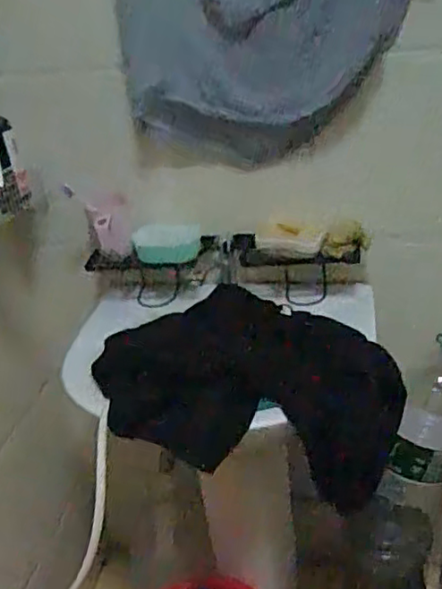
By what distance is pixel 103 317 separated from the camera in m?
1.193

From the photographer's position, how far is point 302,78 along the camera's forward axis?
0.949 meters

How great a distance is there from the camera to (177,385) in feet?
3.422

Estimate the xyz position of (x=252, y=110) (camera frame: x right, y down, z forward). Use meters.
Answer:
(0.053, -0.278, 1.026)

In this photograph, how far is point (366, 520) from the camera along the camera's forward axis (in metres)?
1.290

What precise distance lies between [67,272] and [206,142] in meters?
0.350

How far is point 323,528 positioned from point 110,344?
2.219ft

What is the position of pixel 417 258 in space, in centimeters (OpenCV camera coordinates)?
(36.9, -6.1, 115.9)

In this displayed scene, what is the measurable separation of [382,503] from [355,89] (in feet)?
2.673

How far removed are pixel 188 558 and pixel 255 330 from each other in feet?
1.927

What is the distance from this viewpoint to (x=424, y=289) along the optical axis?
119.6 centimetres

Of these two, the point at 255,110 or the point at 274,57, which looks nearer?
the point at 274,57

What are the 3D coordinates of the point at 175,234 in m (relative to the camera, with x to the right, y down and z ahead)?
(-0.079, -0.098, 1.153)

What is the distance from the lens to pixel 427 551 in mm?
1279

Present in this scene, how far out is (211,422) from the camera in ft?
3.489

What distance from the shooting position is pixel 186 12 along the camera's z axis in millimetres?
976

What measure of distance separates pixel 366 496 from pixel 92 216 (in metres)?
0.786

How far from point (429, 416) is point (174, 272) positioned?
0.575 meters

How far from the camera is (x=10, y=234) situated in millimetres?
1165
